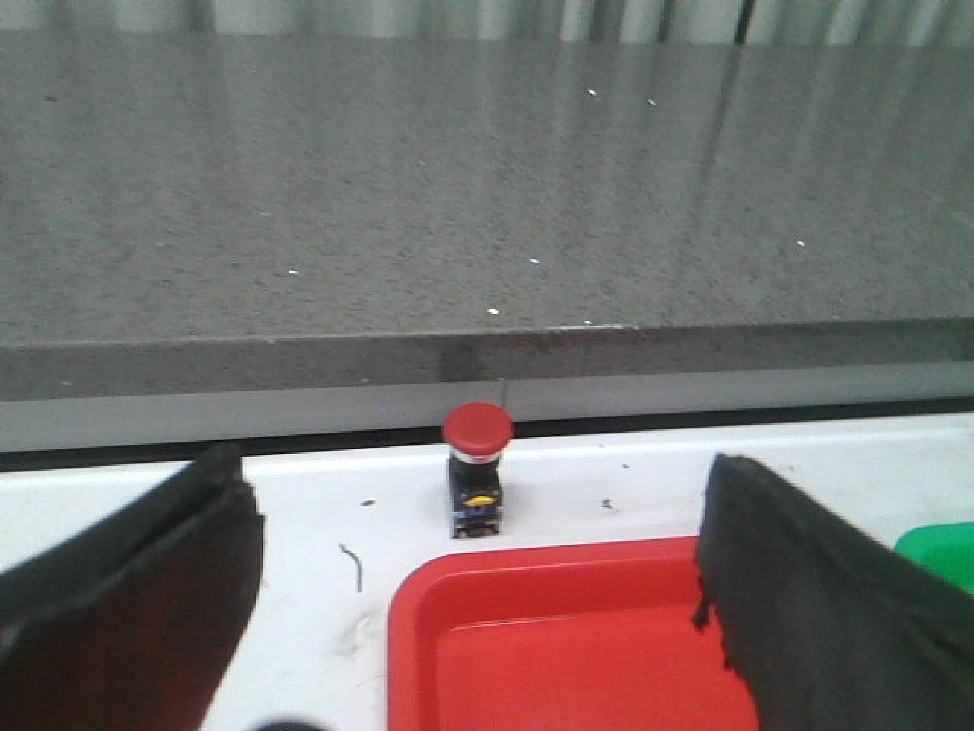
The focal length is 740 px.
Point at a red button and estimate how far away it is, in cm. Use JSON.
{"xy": [478, 430], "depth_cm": 40.9}
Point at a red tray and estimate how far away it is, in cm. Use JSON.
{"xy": [566, 638], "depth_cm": 39.1}
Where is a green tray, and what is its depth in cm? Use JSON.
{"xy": [941, 549], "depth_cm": 41.4}
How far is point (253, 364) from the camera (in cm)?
44.4
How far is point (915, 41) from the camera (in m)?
1.10
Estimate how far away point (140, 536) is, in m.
0.08
